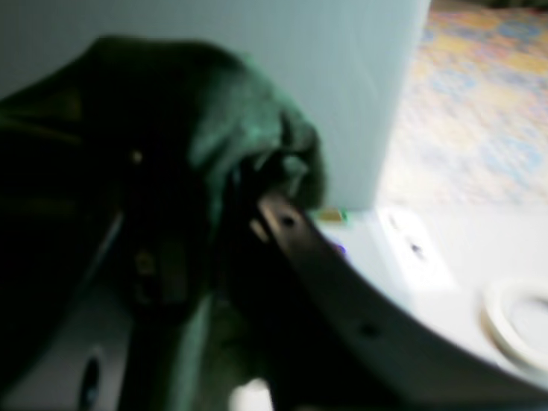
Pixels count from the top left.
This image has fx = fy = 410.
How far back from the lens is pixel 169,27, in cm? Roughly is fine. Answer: ~45cm.
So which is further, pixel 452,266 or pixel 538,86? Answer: Pixel 538,86.
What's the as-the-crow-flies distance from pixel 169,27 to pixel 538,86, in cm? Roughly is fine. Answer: ~87cm.
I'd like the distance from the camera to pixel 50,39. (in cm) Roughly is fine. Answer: ~42cm.
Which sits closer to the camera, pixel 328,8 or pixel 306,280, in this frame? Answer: Pixel 306,280.
